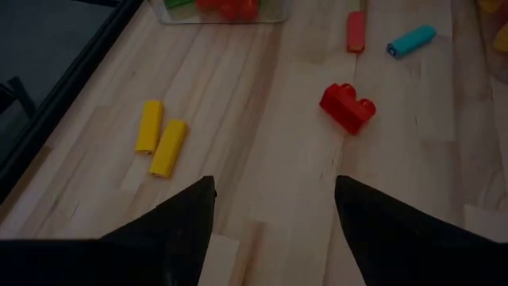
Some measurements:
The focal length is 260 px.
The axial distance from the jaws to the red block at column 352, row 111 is 0.207m.
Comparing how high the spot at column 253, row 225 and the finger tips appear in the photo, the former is lower.
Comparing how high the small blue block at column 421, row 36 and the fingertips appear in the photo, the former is higher.
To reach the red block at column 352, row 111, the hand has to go right.
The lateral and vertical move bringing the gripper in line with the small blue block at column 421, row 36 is 0.236m right and 0.079m up.
